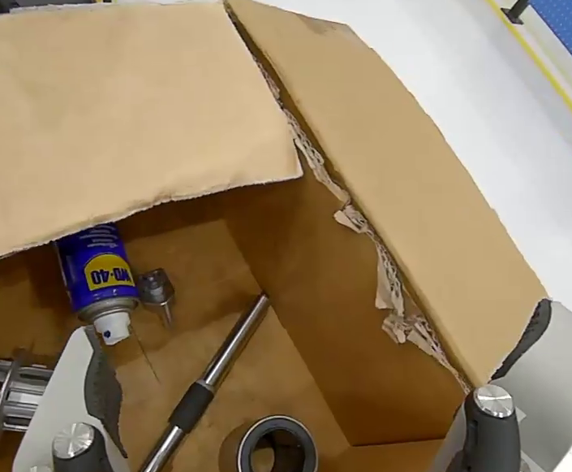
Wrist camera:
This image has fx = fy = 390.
**Question:** In this picture, how far from the camera is pixel <535, 166>? Round it.
**Answer:** 1.8 m.

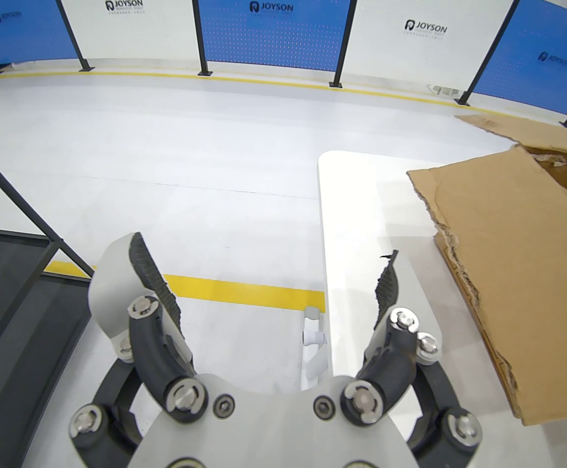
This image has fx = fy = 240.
**Question:** In this picture, how far from the camera is pixel <96, 233>? Round it.
**Answer:** 1.1 m.

